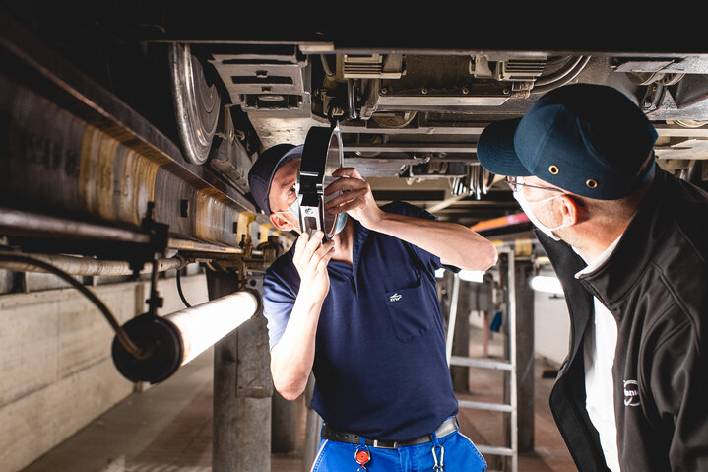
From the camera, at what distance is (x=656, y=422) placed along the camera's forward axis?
1.14 m

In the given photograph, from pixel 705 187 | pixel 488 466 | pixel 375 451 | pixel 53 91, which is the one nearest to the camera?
pixel 53 91

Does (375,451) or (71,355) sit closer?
(375,451)

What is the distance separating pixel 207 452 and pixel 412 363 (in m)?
5.37

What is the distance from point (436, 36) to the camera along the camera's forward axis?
3.81 feet

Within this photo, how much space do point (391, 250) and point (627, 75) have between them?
1.14m

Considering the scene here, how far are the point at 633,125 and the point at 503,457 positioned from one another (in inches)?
204

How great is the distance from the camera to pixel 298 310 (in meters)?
1.64

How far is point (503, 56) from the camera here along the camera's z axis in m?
1.30

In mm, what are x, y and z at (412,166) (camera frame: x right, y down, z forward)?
(395, -475, 3178)

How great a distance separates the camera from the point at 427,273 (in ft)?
6.48

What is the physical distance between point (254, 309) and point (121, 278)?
7.19 meters

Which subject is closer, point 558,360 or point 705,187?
point 705,187

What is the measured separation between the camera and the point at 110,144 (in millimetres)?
1235

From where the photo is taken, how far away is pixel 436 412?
5.87 feet

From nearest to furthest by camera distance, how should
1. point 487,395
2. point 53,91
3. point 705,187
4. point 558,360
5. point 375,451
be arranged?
point 53,91
point 375,451
point 705,187
point 487,395
point 558,360

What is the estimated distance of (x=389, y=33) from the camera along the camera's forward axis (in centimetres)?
116

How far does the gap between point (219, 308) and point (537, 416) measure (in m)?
8.25

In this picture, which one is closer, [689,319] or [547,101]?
[689,319]

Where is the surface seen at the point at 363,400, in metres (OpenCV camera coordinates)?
(0.04, 0.64, 1.81)

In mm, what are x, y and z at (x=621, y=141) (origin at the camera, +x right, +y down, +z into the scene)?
(661, -233, 1154)

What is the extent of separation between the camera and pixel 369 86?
184 cm

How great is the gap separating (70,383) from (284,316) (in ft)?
20.3
